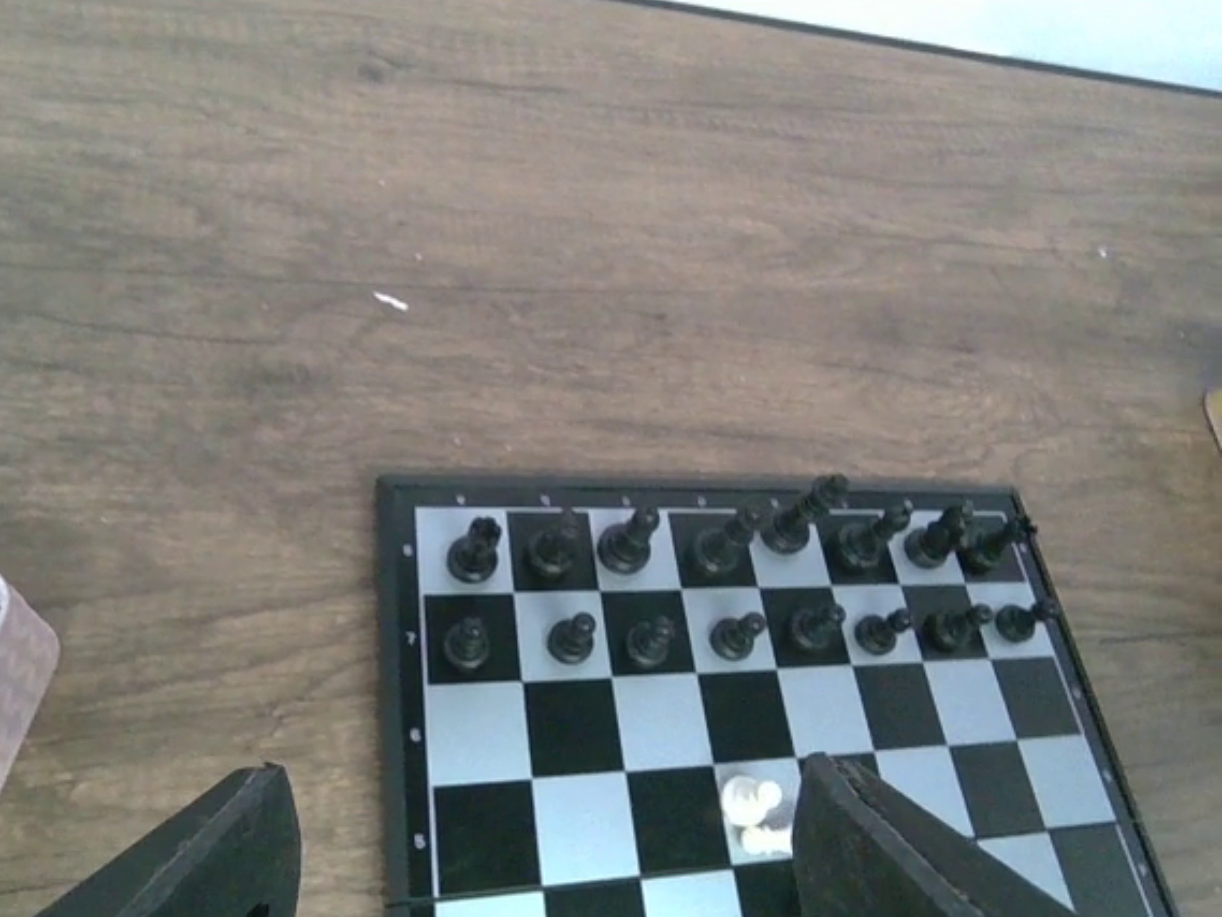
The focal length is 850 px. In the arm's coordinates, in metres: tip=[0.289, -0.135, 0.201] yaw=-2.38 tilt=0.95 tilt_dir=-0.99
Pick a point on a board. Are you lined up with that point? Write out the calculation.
Board: at (570, 875)
Where the gripper would land if it went straight down: (408, 904)
Offset right in the image ≈ 0.049 m
Offset up in the image ≈ 0.008 m
Image right, in the arm's axes = (cos(yaw), sin(yaw)) = (cos(-2.38), sin(-2.38)) = (-0.724, -0.690)
Image up, in the arm's axes = (-sin(yaw), cos(yaw)) = (0.690, -0.724)
Move = offset right × image right + offset up × image up = 0.049 × (-0.724, -0.690) + 0.008 × (0.690, -0.724) = (-0.030, -0.040) m
Goal = tip + move = (0.289, -0.135) + (-0.030, -0.040) = (0.259, -0.175) m
Length of the move = √((-0.030)² + (-0.040)²) = 0.050 m
Lined up (within 0.02 m)? 0.050 ≥ 0.02, so no
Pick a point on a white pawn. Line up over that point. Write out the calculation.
White pawn: at (746, 799)
Where the gripper would land if it went straight down: (408, 904)
Offset right in the image ≈ 0.110 m
Offset up in the image ≈ 0.032 m
Image right, in the arm's axes = (cos(yaw), sin(yaw)) = (cos(-2.38), sin(-2.38)) = (-0.724, -0.690)
Image up, in the arm's axes = (-sin(yaw), cos(yaw)) = (0.690, -0.724)
Move = offset right × image right + offset up × image up = 0.110 × (-0.724, -0.690) + 0.032 × (0.690, -0.724) = (-0.058, -0.099) m
Goal = tip + move = (0.289, -0.135) + (-0.058, -0.099) = (0.231, -0.234) m
Length of the move = √((-0.058)² + (-0.099)²) = 0.115 m
Lined up to begin with (within 0.02 m)? 0.115 ≥ 0.02, so no
